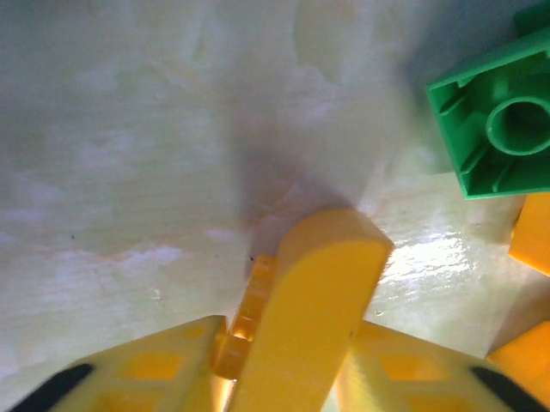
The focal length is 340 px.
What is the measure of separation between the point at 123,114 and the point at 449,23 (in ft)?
0.290

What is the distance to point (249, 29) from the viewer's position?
0.085m

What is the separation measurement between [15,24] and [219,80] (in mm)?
49

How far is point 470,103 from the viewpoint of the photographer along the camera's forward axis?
0.282 feet

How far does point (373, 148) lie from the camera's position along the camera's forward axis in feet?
0.308

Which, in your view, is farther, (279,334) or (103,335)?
(103,335)

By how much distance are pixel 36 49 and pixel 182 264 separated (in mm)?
65

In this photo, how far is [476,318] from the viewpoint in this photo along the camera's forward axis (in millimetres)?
109

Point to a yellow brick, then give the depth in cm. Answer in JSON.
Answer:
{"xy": [320, 292], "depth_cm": 7.3}

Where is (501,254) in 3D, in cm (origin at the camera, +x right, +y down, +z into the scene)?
(7.1, 1.5, 10.5)

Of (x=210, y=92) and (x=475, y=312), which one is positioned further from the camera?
(x=475, y=312)

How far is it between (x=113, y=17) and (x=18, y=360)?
100 mm

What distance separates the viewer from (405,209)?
0.324 feet

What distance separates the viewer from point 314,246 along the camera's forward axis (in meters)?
0.072

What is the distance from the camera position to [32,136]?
86mm

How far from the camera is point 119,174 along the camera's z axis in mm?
90

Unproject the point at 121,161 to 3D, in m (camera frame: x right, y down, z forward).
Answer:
(-0.041, -0.012, 0.089)
